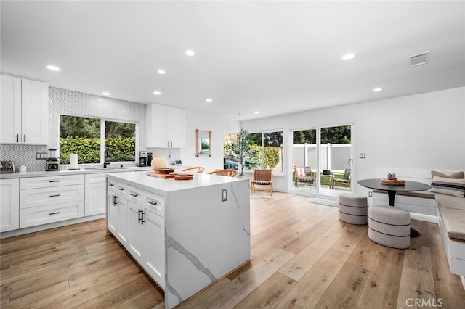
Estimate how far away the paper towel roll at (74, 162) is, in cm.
387.7
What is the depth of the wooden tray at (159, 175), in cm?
247.1
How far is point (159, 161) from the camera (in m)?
2.72
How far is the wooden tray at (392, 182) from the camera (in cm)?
318.9
